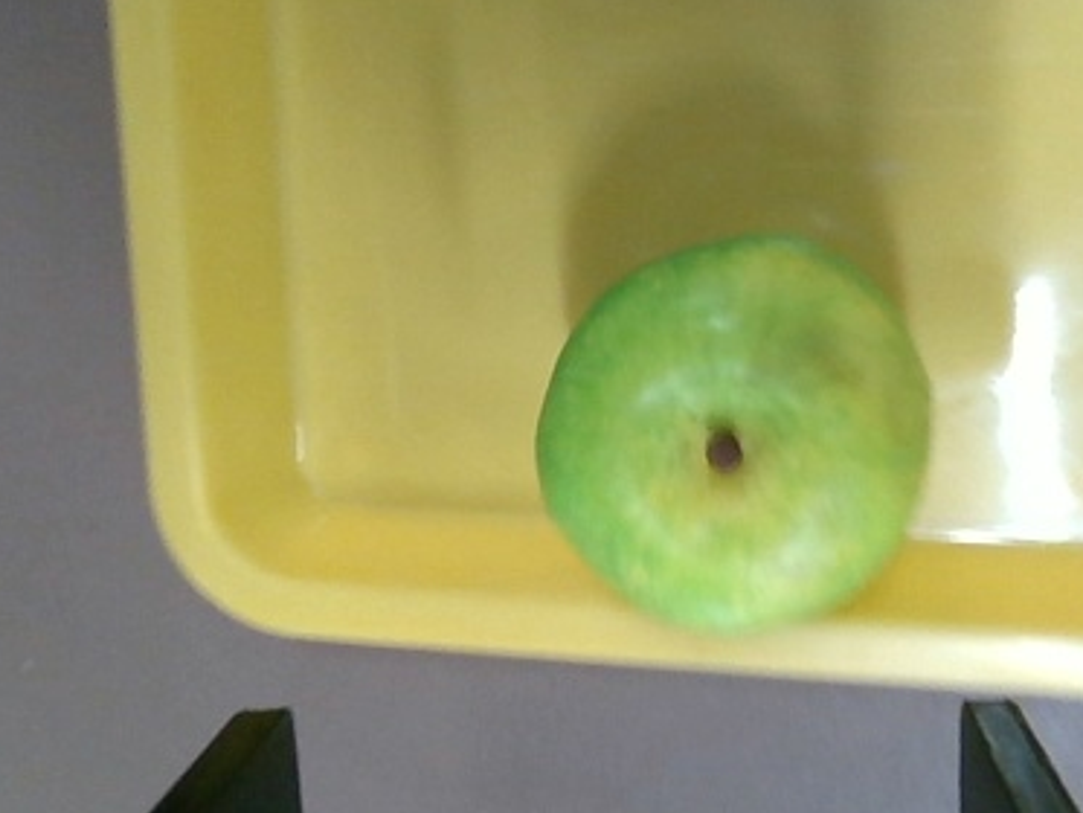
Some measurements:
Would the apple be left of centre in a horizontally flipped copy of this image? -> yes
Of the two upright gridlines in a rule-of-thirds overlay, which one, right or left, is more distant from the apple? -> left
